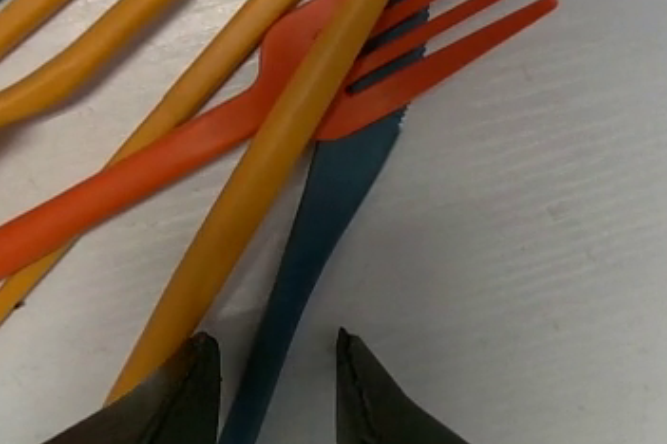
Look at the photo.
Input: Does the end effector have to travel left to line up with the red fork at (175, 147)?
Output: yes
Input: Going 0.011 meters along the direction the fingers point: short of the orange fork at (42, 92) still?
Output: yes
Input: The orange fork at (42, 92): left or right of the hand?
Output: left
Input: Compute the depth of the red fork at (175, 147) in camera coordinates.
Output: 0.130 meters
